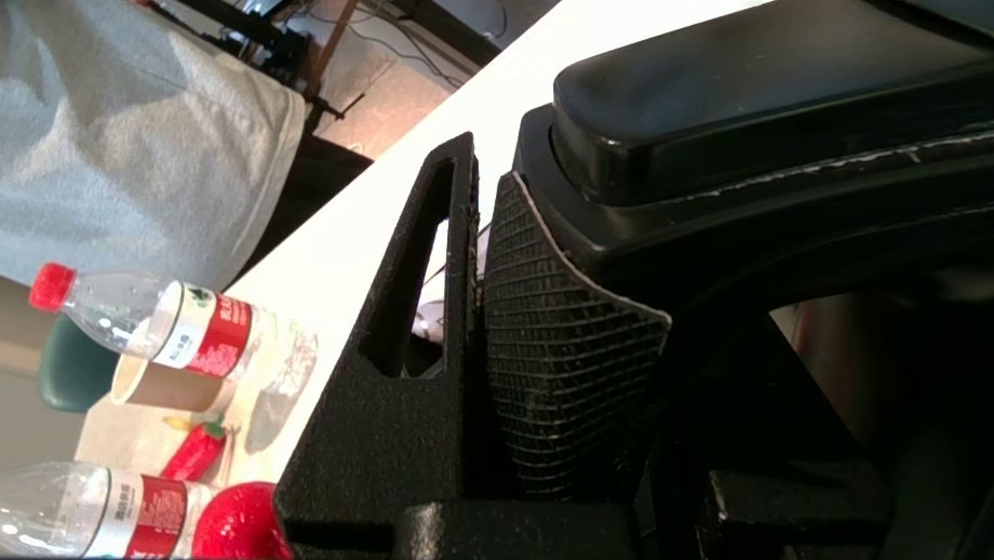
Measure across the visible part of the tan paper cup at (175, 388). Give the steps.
Physical size: about 11.1 cm
Opposite edges: (114, 378), (230, 397)
Size in pixels = sqrt((230 - 114)^2 + (397 - 378)^2) = 118 px
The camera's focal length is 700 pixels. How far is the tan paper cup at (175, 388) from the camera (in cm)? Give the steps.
Distance from the camera = focal length * physical size / size in pixels = 700 * 11.1 / 118 = 65.8 cm
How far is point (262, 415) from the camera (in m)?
0.617
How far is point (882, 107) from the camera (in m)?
0.070
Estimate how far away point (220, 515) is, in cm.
45.8
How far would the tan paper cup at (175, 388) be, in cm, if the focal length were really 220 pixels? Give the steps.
Distance from the camera = focal length * physical size / size in pixels = 220 * 11.1 / 118 = 20.7 cm
